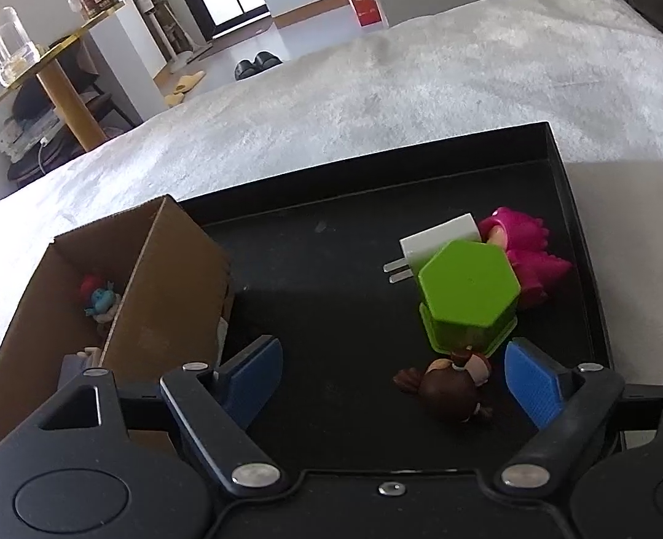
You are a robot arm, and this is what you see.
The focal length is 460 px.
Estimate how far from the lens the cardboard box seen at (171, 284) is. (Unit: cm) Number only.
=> 26.9
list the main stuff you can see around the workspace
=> A black tray, a cardboard box, a green hexagonal item, a white plug adapter, a pink toy, a brown-haired toy figure, and small figures in the box.
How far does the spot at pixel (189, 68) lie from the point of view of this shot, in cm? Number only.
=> 270.5
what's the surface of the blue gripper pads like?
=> The blue pads have a fine textured, ridged-looking surface.
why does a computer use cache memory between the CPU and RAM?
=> Cache keeps frequently used data close to the CPU so it spends less time waiting on slower RAM.
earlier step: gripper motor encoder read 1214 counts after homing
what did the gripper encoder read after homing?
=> 1214 counts
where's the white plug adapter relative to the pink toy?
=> It's right next to the pink toy, on its left side in the tray.
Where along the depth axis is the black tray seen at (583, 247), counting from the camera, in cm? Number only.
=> 21.5
